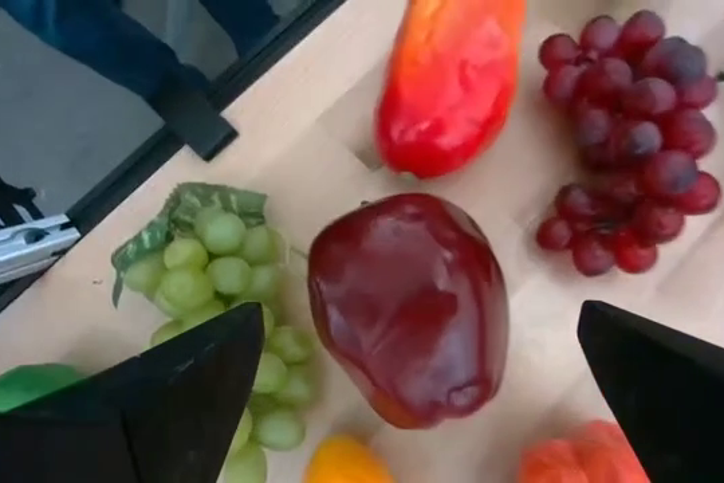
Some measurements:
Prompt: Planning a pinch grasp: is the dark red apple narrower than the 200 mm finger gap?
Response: yes

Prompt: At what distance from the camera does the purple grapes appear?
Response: 175 mm

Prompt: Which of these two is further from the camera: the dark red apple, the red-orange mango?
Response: the red-orange mango

